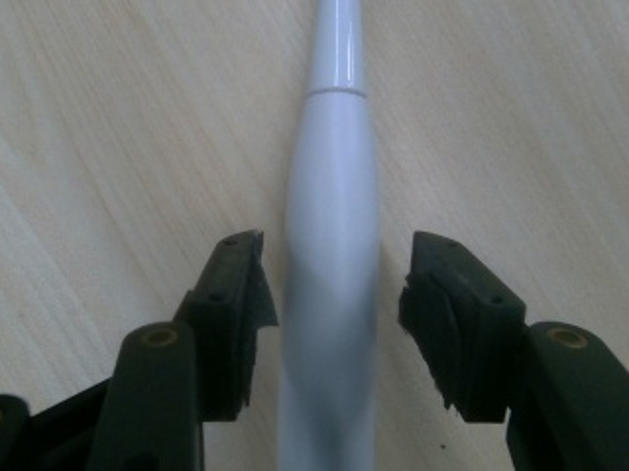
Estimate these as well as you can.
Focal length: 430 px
**Would you say the toothbrush seen at (331, 244) lies more than 2.6 inches from where the camera is? Reply YES or NO.**
YES

**Which of the point at (431, 244) and the point at (44, 73) is at the front, depth-wise?**
The point at (431, 244)

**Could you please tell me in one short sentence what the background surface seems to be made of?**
It seems to be made of light wood or a wood-effect material.

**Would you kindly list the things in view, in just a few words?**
Pale tapered handle, two dark gripper jaws, wood-grain surface

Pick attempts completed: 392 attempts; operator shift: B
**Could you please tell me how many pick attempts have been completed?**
392 attempts

**distance from camera to the point at (185, 126)?**
5.0 inches

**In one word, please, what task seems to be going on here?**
Grasping

